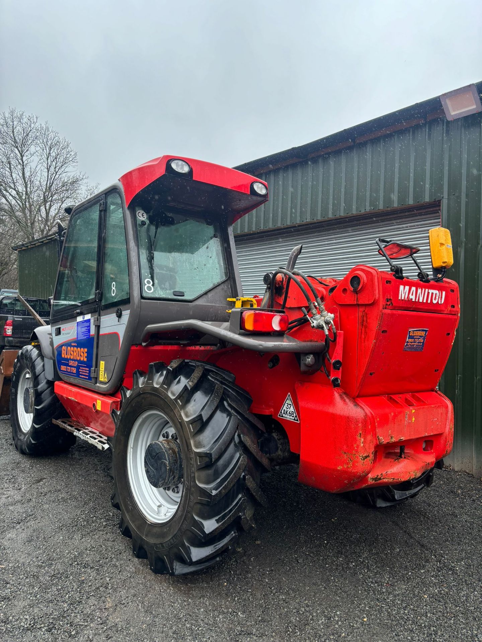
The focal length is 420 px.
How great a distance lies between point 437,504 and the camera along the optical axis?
3.69 m

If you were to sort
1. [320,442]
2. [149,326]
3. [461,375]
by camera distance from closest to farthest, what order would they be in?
1. [320,442]
2. [149,326]
3. [461,375]

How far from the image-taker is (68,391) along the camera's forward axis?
3.89 metres

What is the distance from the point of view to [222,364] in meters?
2.96

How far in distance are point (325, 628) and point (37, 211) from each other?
26.4 meters

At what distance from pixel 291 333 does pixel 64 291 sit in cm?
272

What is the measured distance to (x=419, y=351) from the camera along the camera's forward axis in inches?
96.7

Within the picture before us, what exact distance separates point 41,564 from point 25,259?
17.0 m

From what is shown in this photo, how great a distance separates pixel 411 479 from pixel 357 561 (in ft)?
2.14

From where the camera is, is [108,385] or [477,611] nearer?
[477,611]

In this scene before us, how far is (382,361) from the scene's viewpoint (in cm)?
228

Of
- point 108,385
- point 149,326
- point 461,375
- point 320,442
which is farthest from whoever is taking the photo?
point 461,375

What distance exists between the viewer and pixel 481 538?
3098mm

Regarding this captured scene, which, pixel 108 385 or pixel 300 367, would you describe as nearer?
pixel 300 367

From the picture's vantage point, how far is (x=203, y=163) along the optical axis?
2.99 meters

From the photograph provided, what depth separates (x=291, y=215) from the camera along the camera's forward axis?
6.83 m

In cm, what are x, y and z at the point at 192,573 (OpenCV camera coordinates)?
(-27, 143, 235)

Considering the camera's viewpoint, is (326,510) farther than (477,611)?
Yes

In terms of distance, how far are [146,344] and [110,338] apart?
428 mm

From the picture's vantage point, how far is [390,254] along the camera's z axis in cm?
254

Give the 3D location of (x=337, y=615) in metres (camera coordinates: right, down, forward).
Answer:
(0.50, 1.55, 2.18)

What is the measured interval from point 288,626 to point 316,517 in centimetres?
121

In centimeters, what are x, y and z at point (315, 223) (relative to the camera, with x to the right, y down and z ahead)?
(117, -154, 654)
